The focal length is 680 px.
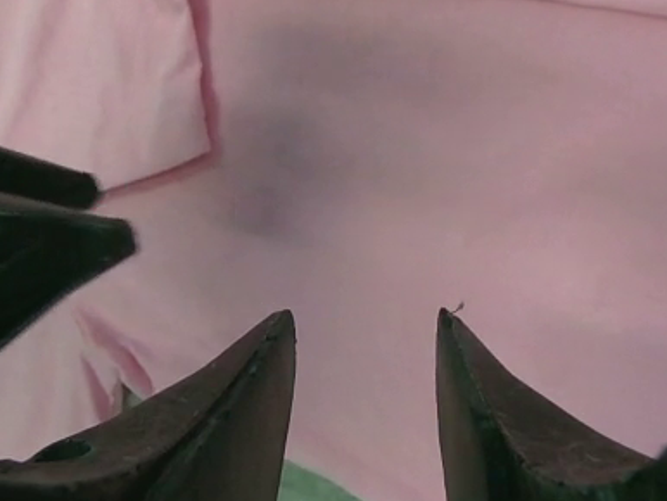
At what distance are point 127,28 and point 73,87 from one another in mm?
46

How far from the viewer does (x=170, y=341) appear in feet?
1.081

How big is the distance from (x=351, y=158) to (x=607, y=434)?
5.43 inches

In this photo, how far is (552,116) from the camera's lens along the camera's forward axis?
0.224 meters

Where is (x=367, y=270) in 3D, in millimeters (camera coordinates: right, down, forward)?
(14, 8, 269)

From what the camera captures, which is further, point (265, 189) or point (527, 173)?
point (265, 189)

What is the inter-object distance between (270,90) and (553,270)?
0.440 ft

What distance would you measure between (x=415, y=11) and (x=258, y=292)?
134 millimetres

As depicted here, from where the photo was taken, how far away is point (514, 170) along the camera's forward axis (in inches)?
9.19

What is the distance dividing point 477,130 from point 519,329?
73 millimetres

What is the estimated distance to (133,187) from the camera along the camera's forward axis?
12.90 inches

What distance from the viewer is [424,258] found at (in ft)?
0.839

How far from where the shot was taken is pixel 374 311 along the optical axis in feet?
0.887

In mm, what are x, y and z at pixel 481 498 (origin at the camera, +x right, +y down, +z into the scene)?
(16, 27, 73)

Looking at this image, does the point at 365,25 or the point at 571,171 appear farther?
the point at 365,25

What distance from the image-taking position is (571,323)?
231mm

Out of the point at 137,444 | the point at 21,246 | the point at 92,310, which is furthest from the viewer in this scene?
the point at 92,310

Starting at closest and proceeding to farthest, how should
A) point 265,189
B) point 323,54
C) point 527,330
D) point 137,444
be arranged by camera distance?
point 137,444
point 527,330
point 323,54
point 265,189

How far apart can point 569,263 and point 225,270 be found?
15.0 centimetres

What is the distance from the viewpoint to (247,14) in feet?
0.921

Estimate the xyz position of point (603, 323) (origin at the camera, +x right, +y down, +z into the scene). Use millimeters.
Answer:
(92, 25, 225)

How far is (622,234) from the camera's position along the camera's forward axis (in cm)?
21.8

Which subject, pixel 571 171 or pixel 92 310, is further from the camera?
pixel 92 310
